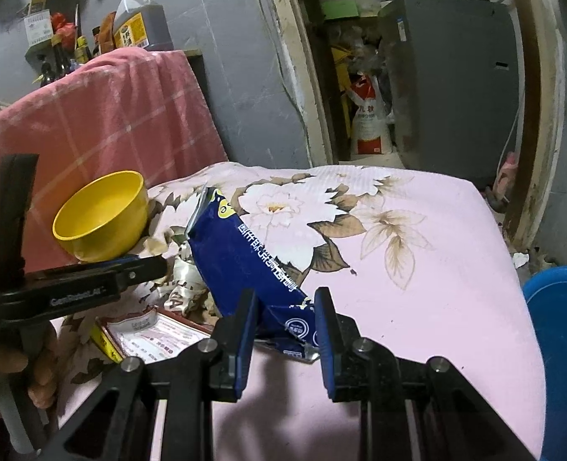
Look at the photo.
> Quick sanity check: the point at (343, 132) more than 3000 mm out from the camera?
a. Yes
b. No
b
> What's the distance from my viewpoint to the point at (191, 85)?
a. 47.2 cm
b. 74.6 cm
a
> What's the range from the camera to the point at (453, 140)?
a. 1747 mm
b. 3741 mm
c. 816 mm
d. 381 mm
c
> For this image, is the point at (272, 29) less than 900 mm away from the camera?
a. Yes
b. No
a
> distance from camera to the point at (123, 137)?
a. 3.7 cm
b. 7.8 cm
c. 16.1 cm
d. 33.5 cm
d
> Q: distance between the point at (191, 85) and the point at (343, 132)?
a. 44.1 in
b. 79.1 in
a
